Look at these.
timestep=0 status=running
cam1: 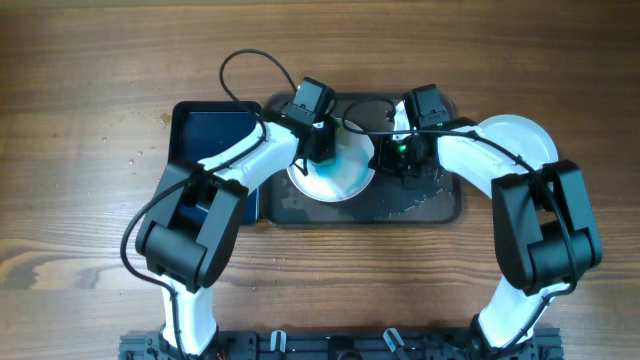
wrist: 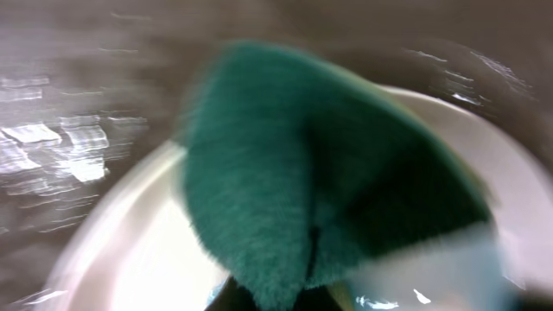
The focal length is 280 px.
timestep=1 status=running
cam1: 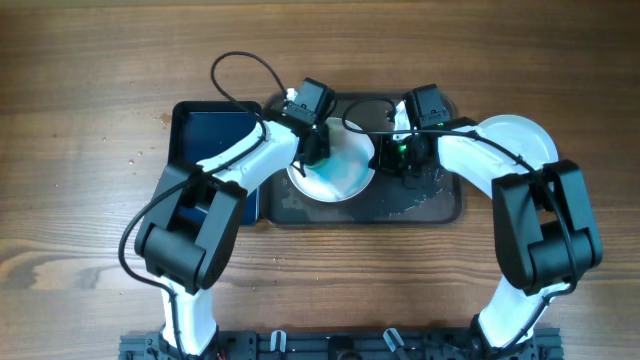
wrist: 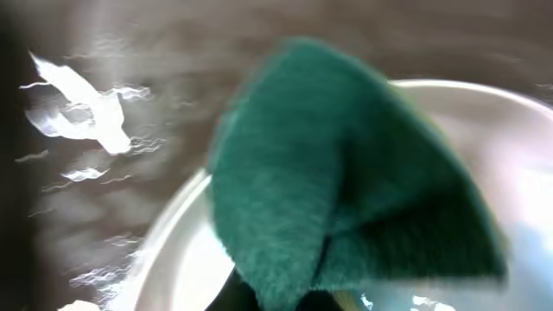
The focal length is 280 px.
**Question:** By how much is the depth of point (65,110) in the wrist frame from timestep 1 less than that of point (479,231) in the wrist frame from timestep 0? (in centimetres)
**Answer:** 2.7

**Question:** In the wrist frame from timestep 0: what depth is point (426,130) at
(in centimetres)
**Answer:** 11.0

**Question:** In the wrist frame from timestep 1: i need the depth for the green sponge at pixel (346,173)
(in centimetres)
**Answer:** 10.7

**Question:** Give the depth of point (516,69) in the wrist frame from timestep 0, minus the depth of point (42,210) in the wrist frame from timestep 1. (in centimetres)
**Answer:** 2.4

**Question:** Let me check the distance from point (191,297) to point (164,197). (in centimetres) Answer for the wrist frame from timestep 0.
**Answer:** 3.8

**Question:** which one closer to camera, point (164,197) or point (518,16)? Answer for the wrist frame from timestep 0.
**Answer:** point (164,197)

